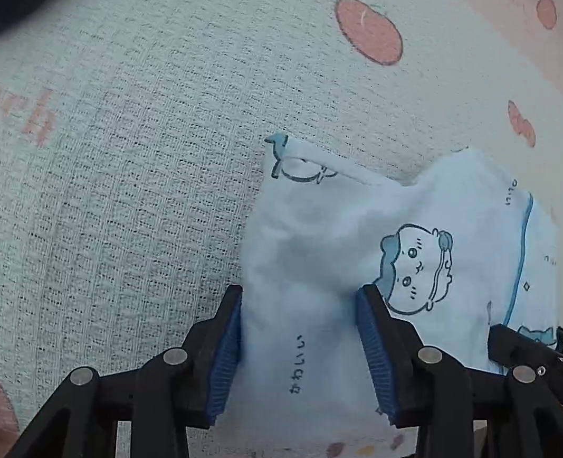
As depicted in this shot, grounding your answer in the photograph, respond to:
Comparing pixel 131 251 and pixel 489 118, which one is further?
pixel 489 118

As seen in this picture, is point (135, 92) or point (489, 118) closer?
point (135, 92)

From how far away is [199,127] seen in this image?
0.136 m

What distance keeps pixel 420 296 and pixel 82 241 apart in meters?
0.140

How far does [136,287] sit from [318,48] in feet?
0.511

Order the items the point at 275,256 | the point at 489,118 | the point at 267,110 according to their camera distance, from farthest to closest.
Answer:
the point at 489,118 > the point at 267,110 > the point at 275,256

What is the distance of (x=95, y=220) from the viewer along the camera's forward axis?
11.7cm

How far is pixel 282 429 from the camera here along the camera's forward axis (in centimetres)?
11.0

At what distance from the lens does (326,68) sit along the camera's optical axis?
0.164 m

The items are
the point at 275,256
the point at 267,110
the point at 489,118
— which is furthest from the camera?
the point at 489,118

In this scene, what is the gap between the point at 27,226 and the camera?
105 mm

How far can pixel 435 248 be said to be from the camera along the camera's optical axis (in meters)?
0.128

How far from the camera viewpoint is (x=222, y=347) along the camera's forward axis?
82 mm

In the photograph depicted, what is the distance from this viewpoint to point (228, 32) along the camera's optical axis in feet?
0.473

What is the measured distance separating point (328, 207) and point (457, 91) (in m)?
0.177

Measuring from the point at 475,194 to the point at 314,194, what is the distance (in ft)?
0.290

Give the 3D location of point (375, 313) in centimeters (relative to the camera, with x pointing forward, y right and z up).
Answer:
(9.4, 2.8, -2.6)

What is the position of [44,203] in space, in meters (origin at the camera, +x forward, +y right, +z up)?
(0.109, -0.100, 0.009)

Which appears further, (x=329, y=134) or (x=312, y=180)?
(x=329, y=134)

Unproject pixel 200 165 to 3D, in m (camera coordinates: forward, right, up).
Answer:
(0.135, -0.035, 0.027)

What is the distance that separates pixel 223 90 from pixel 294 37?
0.185ft

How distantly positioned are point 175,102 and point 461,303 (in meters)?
0.160

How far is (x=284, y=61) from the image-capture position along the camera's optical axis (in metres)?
0.154
